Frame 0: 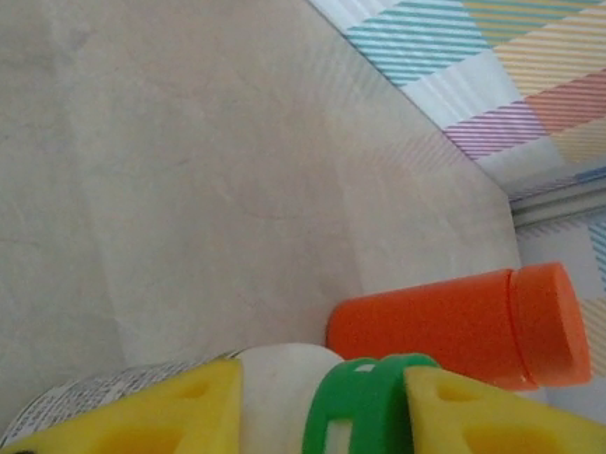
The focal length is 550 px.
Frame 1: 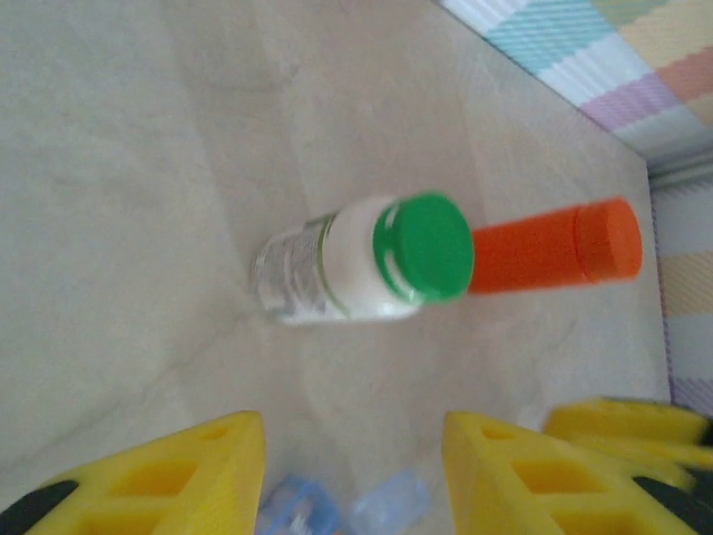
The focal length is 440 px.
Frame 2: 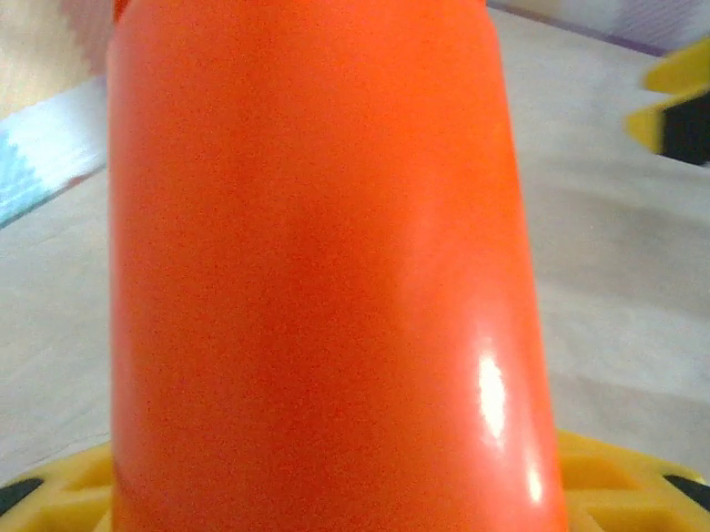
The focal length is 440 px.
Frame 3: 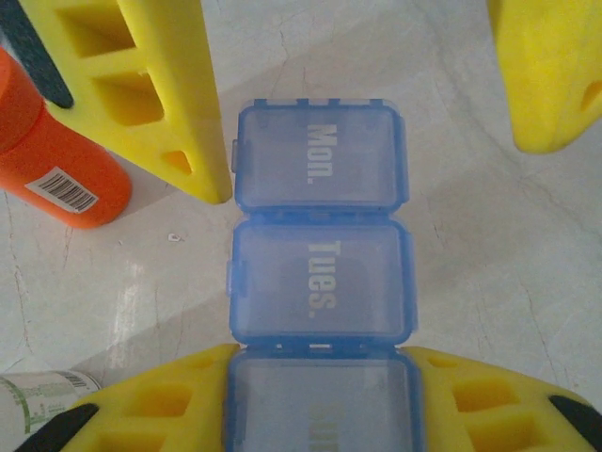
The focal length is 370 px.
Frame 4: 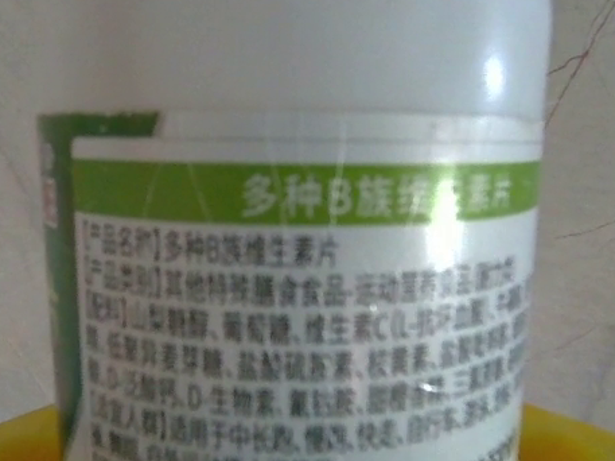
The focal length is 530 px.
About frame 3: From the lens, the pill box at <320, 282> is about 7.6cm away.
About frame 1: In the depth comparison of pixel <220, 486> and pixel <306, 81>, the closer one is pixel <220, 486>.
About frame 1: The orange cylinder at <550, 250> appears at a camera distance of 27.0cm.
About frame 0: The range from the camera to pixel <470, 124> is 50.6cm.
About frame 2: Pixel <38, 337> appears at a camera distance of 31.8cm.
